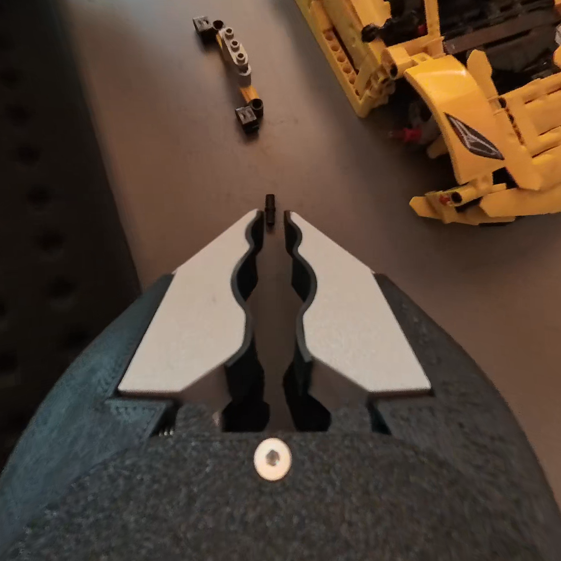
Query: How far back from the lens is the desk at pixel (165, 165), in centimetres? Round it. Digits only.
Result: 16
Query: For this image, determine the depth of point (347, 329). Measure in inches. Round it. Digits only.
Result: 3
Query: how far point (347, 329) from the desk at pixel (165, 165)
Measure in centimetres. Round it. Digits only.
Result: 13
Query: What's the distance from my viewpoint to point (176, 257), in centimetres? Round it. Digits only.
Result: 15
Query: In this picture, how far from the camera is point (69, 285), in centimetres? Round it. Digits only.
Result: 13
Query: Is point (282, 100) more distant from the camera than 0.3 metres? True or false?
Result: false
